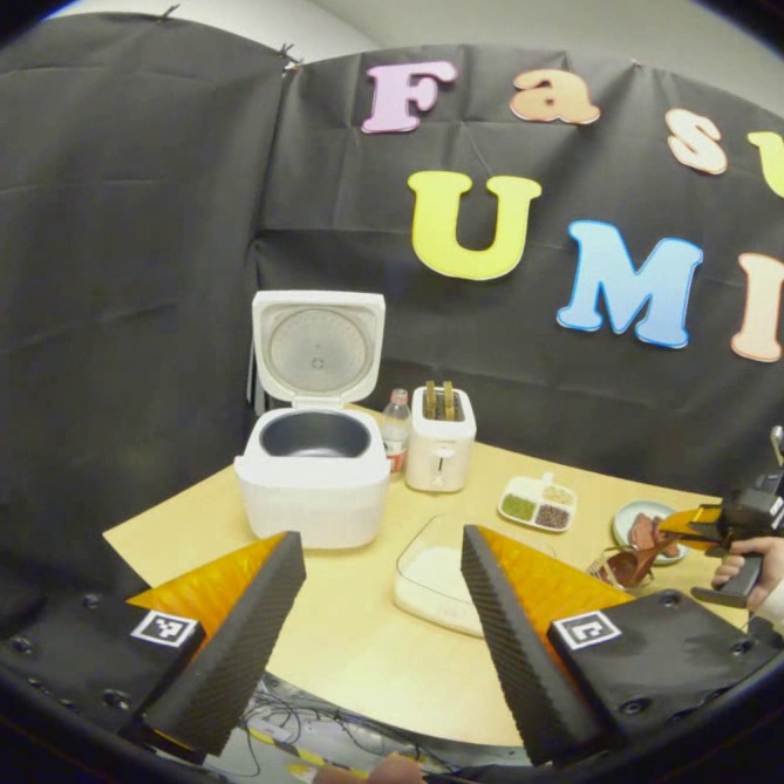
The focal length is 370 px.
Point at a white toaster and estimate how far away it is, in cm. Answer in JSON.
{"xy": [440, 456], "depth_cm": 75.6}
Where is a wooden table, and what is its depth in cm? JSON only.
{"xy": [338, 643], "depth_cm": 40.4}
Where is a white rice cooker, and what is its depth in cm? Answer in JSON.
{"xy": [314, 482], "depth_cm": 53.3}
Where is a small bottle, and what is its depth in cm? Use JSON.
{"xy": [396, 433], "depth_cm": 79.4}
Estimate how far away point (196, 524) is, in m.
0.612
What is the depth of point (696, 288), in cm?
69.5
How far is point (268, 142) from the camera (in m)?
1.075
